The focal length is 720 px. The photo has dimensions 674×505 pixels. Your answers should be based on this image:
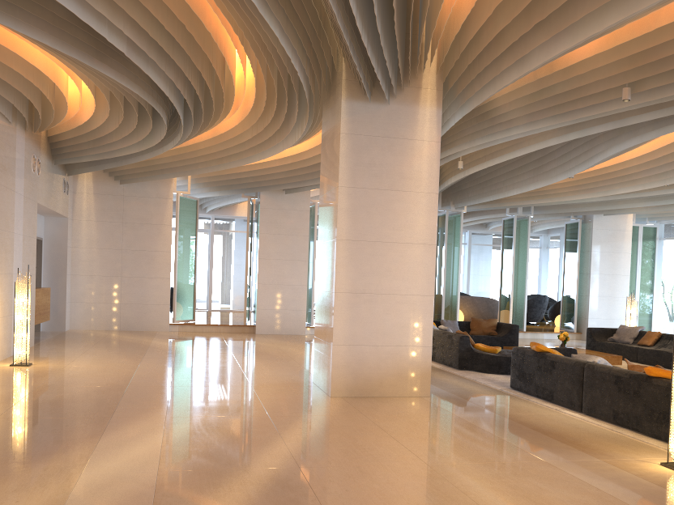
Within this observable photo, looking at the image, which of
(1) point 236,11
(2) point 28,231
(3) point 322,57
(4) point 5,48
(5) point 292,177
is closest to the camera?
(1) point 236,11

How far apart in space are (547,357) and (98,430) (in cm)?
521

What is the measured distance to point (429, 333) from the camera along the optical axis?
28.6ft

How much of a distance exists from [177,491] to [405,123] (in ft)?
18.1

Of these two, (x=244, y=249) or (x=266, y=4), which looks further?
(x=244, y=249)

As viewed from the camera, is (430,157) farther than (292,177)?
No

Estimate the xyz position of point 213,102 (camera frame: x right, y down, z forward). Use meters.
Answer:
(-1.67, -2.03, 10.03)

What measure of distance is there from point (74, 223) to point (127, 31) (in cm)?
1136

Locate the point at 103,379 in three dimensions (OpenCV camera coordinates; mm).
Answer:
(-3025, 1646, 9338)

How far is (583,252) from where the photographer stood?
20194 mm

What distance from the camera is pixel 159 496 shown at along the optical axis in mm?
4410

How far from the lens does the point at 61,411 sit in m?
7.07

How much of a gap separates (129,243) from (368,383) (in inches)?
420

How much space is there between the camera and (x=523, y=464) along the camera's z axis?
18.0 ft

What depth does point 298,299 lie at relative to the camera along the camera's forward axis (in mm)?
18076

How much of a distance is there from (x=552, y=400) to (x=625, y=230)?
43.0 ft

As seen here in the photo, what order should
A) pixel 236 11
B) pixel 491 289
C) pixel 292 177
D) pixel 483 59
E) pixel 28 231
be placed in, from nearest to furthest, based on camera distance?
pixel 236 11, pixel 483 59, pixel 28 231, pixel 292 177, pixel 491 289

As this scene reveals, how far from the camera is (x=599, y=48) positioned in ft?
25.3

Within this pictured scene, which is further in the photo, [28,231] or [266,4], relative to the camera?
[28,231]

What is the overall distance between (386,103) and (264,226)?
9632mm

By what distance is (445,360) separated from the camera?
39.5 ft

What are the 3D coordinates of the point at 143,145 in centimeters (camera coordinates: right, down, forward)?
(-329, -182, 1258)

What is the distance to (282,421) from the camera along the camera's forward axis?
691cm
